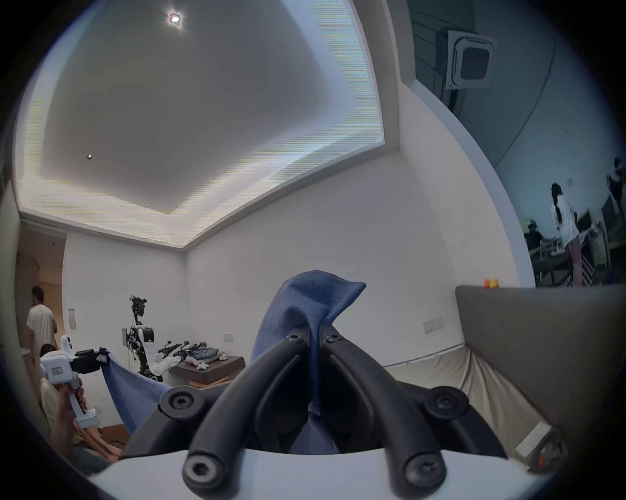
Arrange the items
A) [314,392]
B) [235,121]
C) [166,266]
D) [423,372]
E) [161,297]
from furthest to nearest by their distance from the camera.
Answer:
1. [166,266]
2. [161,297]
3. [235,121]
4. [423,372]
5. [314,392]

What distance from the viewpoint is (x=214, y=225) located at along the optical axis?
2113 millimetres

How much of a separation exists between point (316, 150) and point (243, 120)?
82.3cm

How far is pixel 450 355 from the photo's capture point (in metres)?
1.007

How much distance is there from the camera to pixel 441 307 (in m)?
1.229

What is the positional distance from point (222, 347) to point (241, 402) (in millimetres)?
2555

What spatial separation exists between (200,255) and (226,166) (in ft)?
4.464

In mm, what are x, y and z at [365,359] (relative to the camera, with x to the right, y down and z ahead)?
(23, 47, 70)

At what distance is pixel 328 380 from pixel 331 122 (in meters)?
1.938

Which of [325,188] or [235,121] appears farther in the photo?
[325,188]

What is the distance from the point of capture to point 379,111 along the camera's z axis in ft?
3.634

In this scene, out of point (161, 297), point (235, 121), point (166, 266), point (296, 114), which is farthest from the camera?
point (166, 266)

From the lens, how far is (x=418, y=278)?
1345mm

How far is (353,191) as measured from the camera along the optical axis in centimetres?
167.1

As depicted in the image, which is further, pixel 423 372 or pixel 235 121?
pixel 235 121

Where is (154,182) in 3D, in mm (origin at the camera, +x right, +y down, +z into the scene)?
(-1744, -749, 1466)

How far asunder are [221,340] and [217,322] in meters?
0.248

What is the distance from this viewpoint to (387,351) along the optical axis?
1334 millimetres

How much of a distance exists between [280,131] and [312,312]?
184.2cm

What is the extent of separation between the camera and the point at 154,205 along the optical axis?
1767 millimetres

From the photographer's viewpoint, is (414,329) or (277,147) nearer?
(414,329)

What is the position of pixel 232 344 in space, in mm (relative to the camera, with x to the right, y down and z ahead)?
(-973, 1140, 1936)

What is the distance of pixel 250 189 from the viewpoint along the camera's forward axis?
6.632 ft
